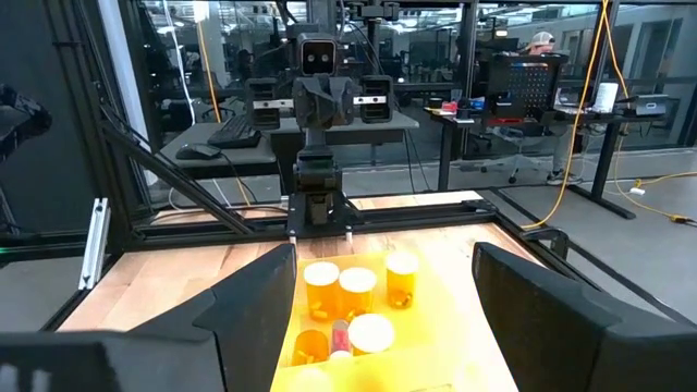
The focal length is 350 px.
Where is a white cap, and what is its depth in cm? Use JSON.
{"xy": [320, 273], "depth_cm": 44.3}
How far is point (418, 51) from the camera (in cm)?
344.4
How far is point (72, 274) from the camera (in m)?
0.56
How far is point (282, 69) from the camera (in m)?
0.46
